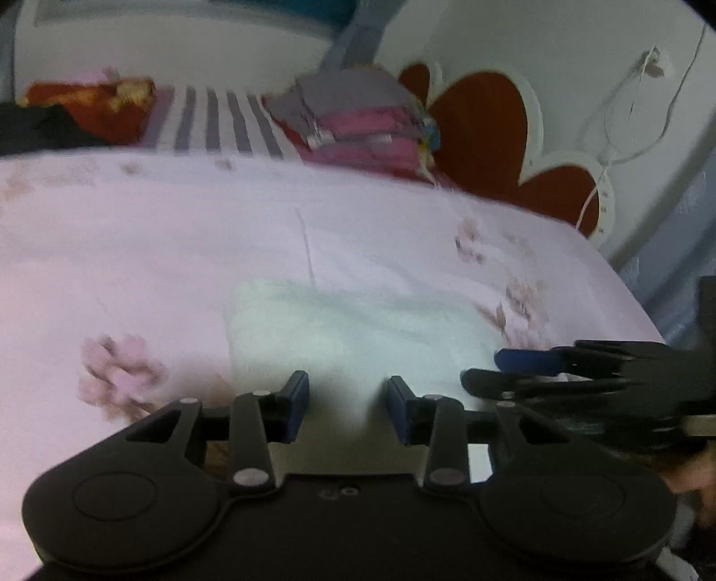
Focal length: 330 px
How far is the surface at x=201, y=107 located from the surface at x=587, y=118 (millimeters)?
Approximately 1506mm
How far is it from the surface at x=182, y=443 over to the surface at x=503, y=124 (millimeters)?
Approximately 1416mm
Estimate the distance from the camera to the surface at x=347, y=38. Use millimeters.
Approximately 1309mm
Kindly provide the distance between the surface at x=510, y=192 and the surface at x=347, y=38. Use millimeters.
Approximately 1154mm
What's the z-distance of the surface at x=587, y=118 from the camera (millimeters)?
Approximately 835mm
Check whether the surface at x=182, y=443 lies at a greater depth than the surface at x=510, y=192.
No
